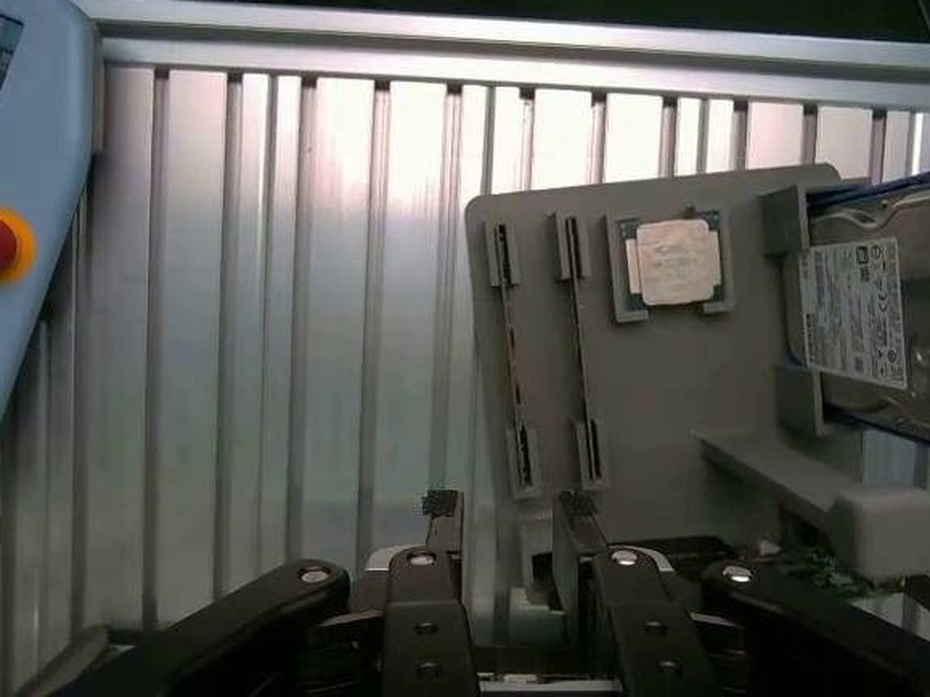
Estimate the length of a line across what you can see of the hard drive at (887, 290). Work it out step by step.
True size ≈ 10.2 cm
Endpoints: (887, 188), (887, 429)
Size in pixels = 429 - 188 = 241 px
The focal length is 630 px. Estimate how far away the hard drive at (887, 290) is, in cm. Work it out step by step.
Distance = focal length × true size / size in pixels = 630 × 10.2 / 241 = 26.7 cm
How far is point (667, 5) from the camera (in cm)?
117.0
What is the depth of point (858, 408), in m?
0.288
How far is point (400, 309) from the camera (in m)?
0.348
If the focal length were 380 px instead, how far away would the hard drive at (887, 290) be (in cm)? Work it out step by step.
Distance = focal length × true size / size in pixels = 380 × 10.2 / 241 = 16.1 cm
